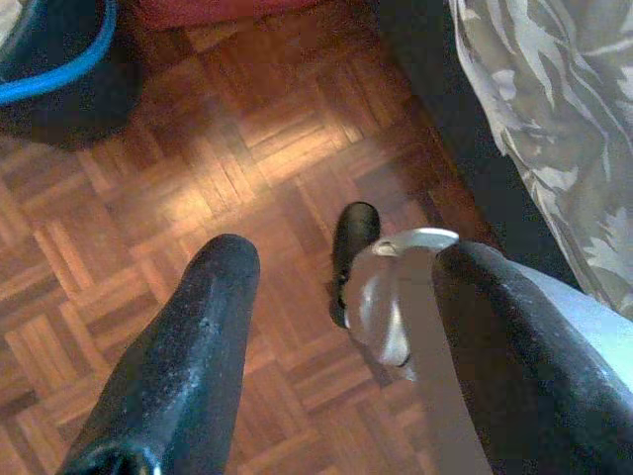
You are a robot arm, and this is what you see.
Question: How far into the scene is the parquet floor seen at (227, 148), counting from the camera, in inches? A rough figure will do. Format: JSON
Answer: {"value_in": 25}

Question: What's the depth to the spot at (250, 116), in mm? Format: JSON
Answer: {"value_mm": 629}

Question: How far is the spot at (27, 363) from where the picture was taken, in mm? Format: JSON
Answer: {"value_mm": 640}

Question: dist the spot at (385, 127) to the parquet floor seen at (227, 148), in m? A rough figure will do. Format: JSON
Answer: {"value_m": 0.25}

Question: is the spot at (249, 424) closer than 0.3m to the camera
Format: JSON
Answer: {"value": false}

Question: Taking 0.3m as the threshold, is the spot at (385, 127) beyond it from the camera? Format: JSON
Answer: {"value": true}

